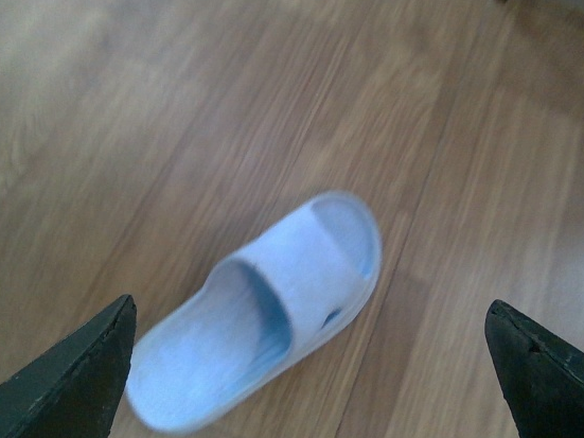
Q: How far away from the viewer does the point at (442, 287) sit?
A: Roughly 40.1 cm
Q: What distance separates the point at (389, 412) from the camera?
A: Roughly 35.2 cm
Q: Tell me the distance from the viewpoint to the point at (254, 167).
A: Roughly 42.3 cm
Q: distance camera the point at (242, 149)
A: Roughly 42.8 cm
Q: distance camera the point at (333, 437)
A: Roughly 34.0 cm
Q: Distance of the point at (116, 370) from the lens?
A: Roughly 8.7 cm
